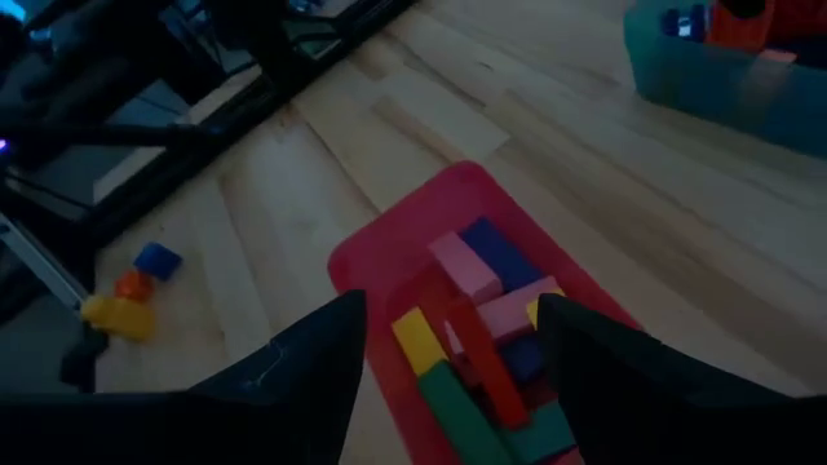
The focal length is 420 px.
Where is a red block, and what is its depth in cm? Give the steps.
Position in the image: (463, 317)
Endpoints: (455, 301), (519, 426)
Size in pixels = sqrt((519 - 455)^2 + (426 - 301)^2) = 140 px
Actual size ≈ 7.8 cm
Distance = focal length * actual size / size in pixels = 420 * 7.8 / 140 = 23.4 cm
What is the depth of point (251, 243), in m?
0.44
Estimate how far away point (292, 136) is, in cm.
52.0
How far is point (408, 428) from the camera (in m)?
0.22
